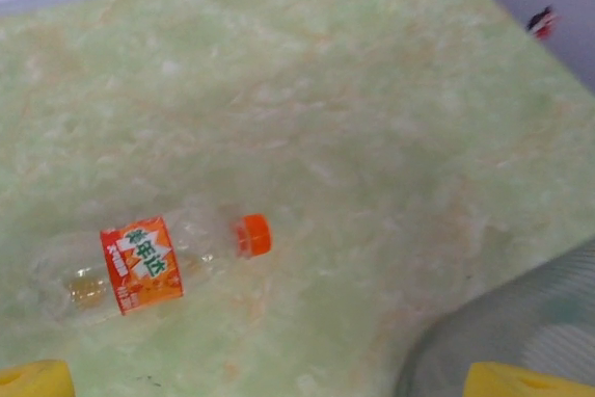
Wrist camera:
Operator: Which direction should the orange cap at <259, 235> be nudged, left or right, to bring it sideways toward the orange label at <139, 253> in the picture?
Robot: Left
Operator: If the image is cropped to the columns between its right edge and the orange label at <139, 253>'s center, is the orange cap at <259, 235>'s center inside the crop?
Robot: Yes
